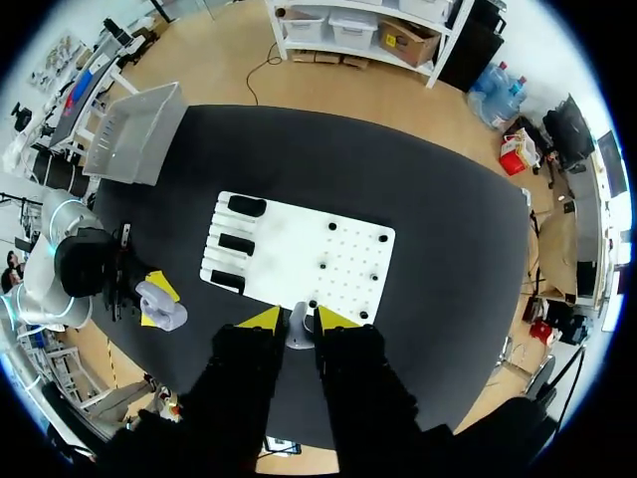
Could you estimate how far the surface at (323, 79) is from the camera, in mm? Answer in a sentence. Seen from the camera, the surface at (323, 79) lies at a depth of 1189 mm.
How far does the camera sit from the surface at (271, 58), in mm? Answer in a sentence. The surface at (271, 58) lies at roughly 1254 mm from the camera.
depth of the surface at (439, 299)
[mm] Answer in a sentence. The picture puts the surface at (439, 299) at a depth of 293 mm.
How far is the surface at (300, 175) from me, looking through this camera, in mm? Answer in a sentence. From the lens, the surface at (300, 175) is about 337 mm away.
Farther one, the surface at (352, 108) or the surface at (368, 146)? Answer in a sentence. In terms of distance to the camera, between the surface at (352, 108) and the surface at (368, 146) the larger belongs to the surface at (352, 108).
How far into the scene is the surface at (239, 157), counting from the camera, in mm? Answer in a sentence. Looking through the camera, the surface at (239, 157) is about 352 mm away.
